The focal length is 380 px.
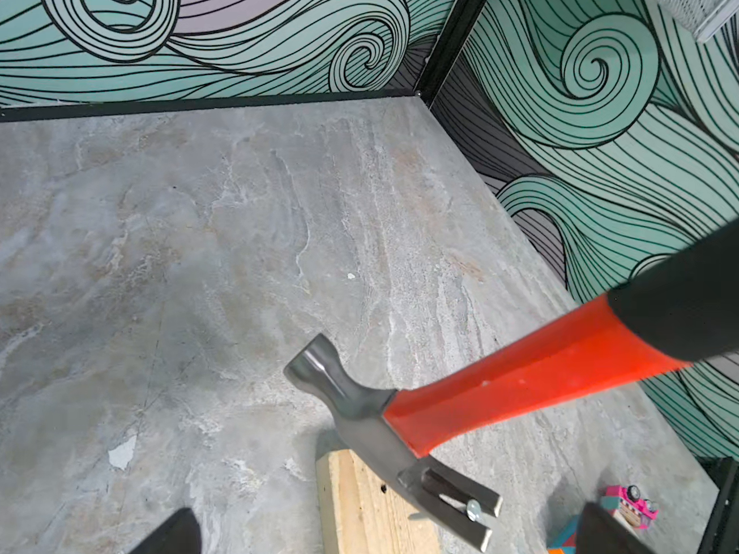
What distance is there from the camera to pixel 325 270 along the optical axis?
16.40 inches

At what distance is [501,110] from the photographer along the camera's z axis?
2.145ft

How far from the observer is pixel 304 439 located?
0.318 meters

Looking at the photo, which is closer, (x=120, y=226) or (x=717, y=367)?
(x=120, y=226)

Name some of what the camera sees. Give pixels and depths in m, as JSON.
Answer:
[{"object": "small silver nail", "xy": [472, 508], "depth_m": 0.155}]

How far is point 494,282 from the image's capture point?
1.658 ft

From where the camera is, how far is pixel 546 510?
0.364 meters

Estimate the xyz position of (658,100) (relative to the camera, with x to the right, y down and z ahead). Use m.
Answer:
(0.370, -0.210, 0.482)

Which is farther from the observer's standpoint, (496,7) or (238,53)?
(496,7)

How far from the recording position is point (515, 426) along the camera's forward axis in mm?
402

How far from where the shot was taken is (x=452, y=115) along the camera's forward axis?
72.8cm

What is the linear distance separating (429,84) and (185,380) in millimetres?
650

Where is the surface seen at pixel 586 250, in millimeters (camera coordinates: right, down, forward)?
(346, -37, 593)

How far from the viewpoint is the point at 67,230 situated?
0.342 m

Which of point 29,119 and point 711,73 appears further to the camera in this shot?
point 711,73

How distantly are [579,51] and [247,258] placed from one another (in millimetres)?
527

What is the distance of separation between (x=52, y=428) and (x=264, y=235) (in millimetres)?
226

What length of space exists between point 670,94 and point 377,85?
16.76 inches
